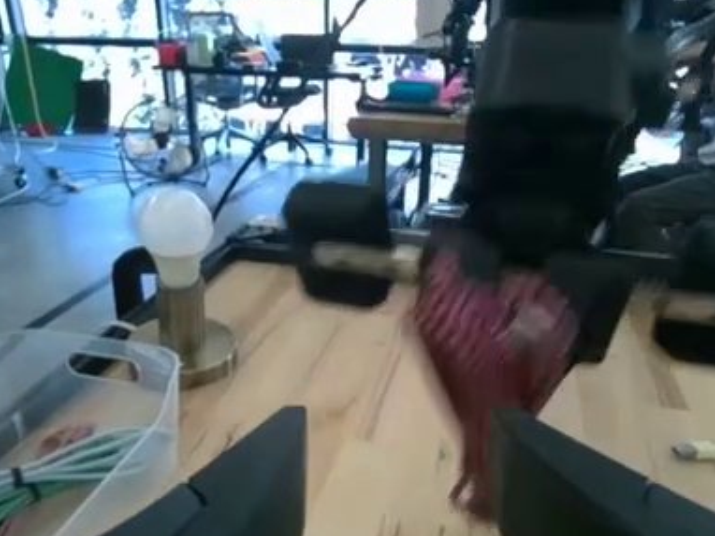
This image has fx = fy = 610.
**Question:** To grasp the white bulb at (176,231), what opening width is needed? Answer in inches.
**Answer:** Close to 2.2 in.

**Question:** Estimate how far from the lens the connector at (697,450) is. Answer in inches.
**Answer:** About 17.2 in from the camera.

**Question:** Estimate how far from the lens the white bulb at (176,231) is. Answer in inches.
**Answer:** Maybe 18.5 in.

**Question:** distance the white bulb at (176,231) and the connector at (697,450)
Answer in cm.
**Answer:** I get 42.1 cm.

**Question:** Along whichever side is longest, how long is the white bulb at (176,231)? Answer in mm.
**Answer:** Best guess, 79 mm.

